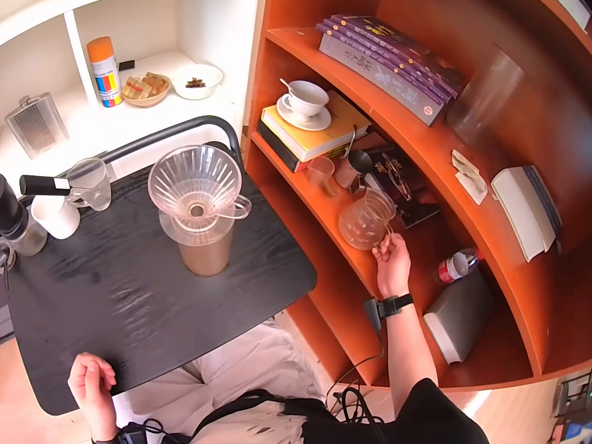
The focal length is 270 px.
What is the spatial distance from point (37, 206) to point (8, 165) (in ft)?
0.930

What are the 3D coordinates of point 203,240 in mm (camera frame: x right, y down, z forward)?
(-119, 24, 330)

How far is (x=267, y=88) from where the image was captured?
1.952ft

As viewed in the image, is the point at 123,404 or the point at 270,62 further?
the point at 270,62

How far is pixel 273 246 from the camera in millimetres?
500

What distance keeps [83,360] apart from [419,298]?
692mm

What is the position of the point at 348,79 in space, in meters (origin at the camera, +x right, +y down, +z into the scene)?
(0.104, -0.248, 0.423)

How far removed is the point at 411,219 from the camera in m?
0.641

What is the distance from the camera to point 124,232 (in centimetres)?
43.0

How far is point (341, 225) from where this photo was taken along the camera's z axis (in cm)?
61.7

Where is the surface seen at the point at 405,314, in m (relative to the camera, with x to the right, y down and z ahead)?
(0.214, 0.170, 0.460)

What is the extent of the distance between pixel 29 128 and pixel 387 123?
2.365 ft

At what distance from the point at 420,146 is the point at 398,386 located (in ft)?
1.313

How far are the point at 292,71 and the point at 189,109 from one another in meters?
0.278

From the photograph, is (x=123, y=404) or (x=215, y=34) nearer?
(x=123, y=404)

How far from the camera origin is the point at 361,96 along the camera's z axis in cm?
40.6

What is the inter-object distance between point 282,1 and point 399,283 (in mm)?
602

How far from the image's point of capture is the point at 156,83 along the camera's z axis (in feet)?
1.789

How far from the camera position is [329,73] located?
42.4cm

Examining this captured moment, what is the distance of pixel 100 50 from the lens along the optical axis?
0.408 m

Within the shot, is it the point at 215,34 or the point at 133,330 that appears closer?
the point at 133,330

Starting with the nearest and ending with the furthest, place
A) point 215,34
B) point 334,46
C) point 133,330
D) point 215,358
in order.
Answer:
point 133,330 → point 334,46 → point 215,358 → point 215,34

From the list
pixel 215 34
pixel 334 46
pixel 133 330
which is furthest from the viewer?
pixel 215 34
